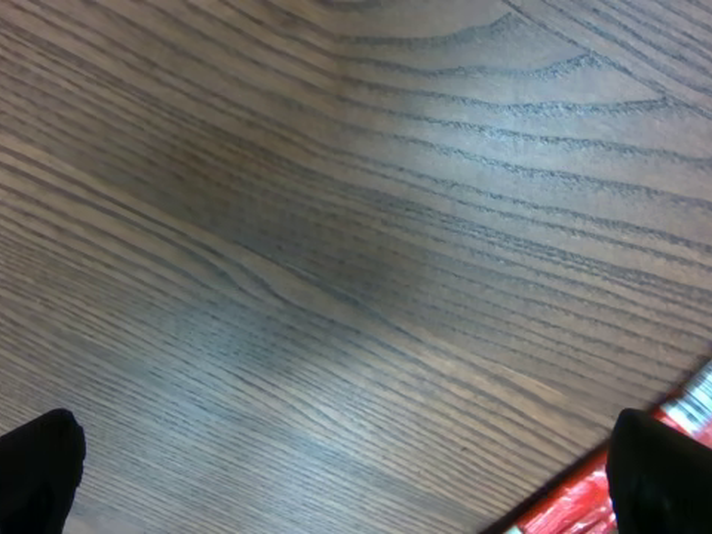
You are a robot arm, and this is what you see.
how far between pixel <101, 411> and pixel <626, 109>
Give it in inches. 10 in
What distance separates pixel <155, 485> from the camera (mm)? 232 mm
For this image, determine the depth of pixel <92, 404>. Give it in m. 0.22 m
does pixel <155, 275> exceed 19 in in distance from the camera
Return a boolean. false
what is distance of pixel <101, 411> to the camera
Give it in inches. 9 in
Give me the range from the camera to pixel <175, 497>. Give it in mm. 233 mm
